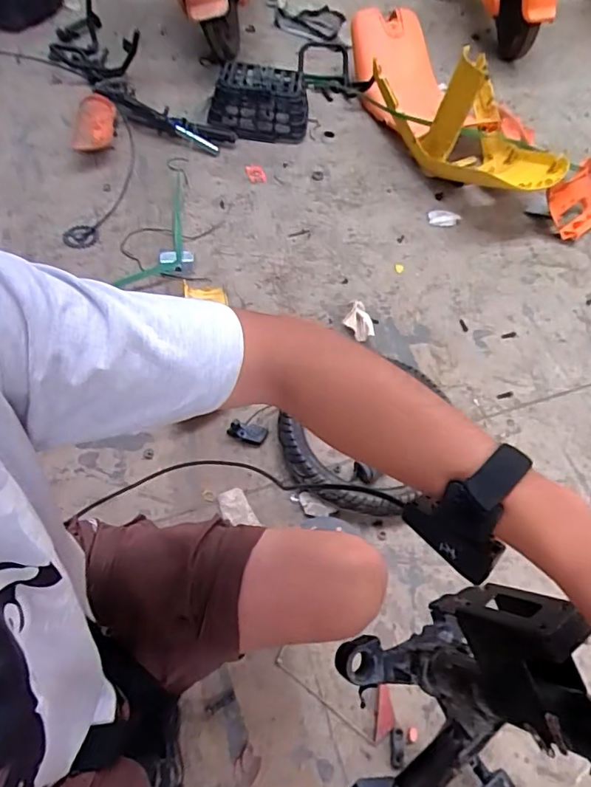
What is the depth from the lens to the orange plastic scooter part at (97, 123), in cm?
152.5
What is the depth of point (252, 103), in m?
1.471
